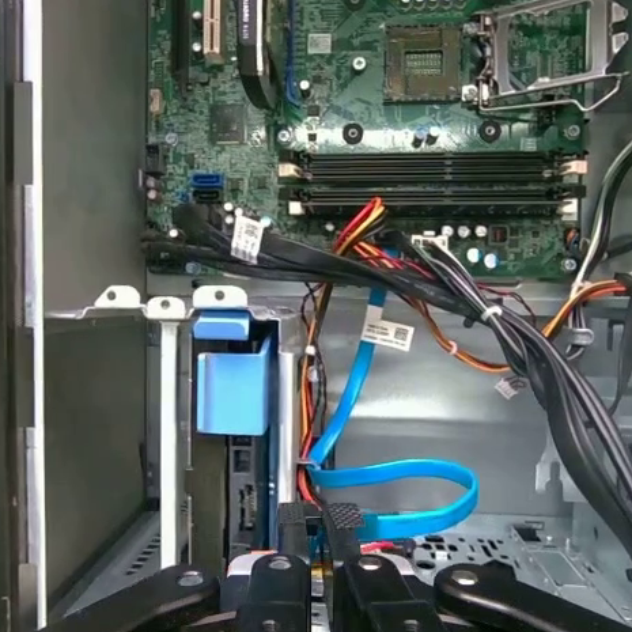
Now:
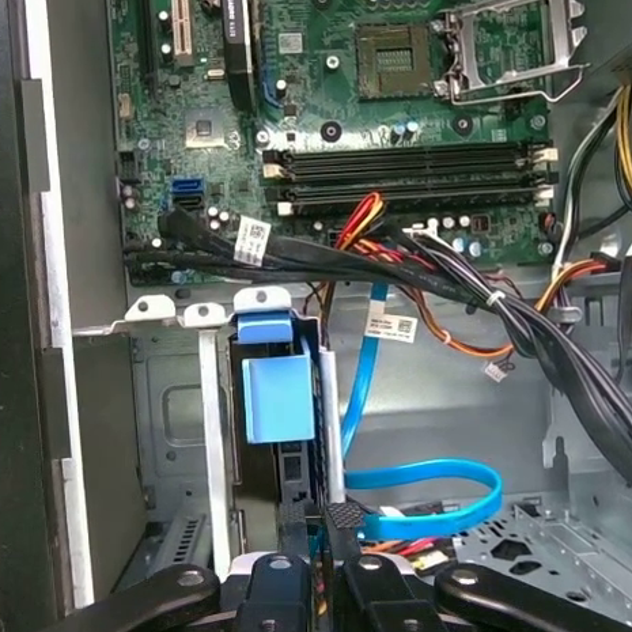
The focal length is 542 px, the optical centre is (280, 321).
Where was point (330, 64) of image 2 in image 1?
[357, 65]
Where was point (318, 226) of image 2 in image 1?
[330, 227]
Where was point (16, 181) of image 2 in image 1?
[1, 175]
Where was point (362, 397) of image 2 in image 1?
[352, 400]
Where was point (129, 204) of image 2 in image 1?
[151, 195]
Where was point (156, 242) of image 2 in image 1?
[174, 232]
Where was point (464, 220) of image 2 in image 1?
[480, 230]
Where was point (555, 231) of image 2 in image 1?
[580, 248]
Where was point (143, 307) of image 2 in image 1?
[111, 296]
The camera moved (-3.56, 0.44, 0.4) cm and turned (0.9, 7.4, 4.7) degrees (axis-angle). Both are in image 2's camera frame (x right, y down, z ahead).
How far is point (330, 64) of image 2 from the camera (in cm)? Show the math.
Same point in image 1: (357, 65)
Lens distortion: small
Without the rotation = (357, 65) rotated by (-0.9, -7.4, -4.7) degrees = (266, 75)
Parallax in x = 266 - 330 = -64 px
Pixels from centre = 266 - 280 = -14 px
Depth = (focal length × move right - pixels from centre × move ahead) / parallax = (542 × (-3.56) - (-14) × 0.4) / (-64) = (-1929.52 - (-5.6)) / (-64) = -1923.92 / (-64) = 30.1 cm
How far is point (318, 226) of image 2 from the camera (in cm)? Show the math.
Same point in image 1: (330, 227)
Lens distortion: small
Without the rotation = (330, 227) rotated by (-0.9, -7.4, -4.7) degrees = (252, 235)
Parallax in x = 252 - 318 = -66 px
Pixels from centre = 252 - 280 = -28 px
Depth = (focal length × move right - pixels from centre × move ahead) / parallax = (542 × (-3.56) - (-28) × 0.4) / (-66) = (-1929.52 - (-11.2)) / (-66) = -1918.32 / (-66) = 29.1 cm
